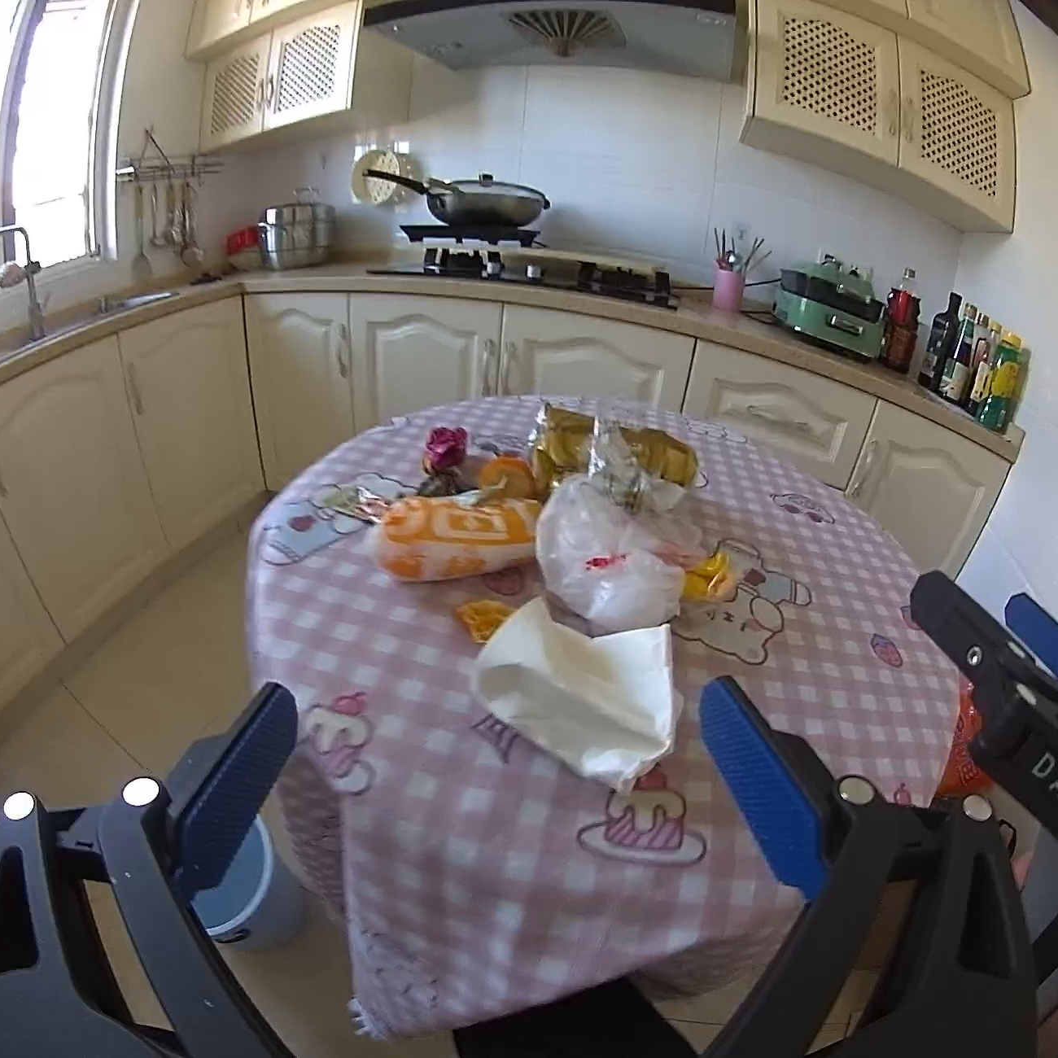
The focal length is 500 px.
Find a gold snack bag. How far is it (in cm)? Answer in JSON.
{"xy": [660, 456], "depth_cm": 35.2}
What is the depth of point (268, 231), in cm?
134.4
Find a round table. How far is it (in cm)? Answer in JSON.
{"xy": [460, 847], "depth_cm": 17.5}
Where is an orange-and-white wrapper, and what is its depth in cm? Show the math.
Pixel: (456, 539)
Endpoints: (455, 496), (462, 578)
Apparent span = √((462 - 455)² + (578 - 496)²) = 82 px
Actual span ≈ 4.7 cm
Depth = focal length · actual span / apparent span = 500 · 4.7 / 82 = 28.7 cm
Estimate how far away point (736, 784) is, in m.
0.094
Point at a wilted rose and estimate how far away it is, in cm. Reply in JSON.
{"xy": [445, 446], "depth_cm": 38.5}
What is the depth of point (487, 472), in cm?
35.6
